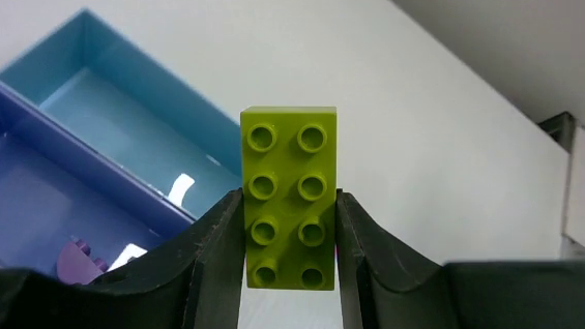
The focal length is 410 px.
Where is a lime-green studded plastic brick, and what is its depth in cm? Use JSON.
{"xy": [288, 140], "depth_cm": 12.9}
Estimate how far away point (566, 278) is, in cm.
3.2
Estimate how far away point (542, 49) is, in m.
0.544
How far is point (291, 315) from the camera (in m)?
0.322
